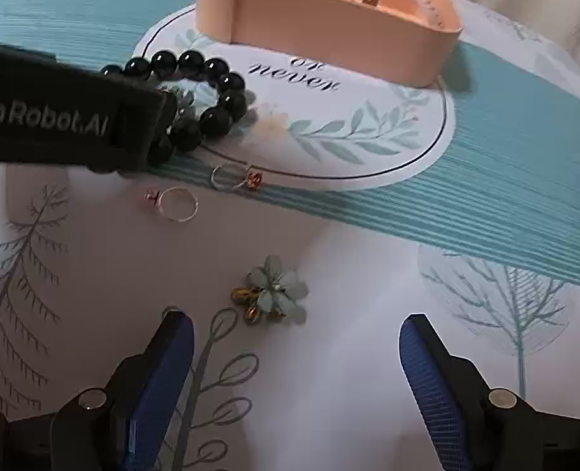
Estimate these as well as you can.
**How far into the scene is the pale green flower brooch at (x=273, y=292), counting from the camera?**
around 14.1 cm

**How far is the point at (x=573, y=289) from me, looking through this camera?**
around 17.3 cm

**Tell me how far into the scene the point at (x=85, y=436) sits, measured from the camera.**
around 6.2 cm

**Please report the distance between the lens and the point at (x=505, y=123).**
around 23.6 cm

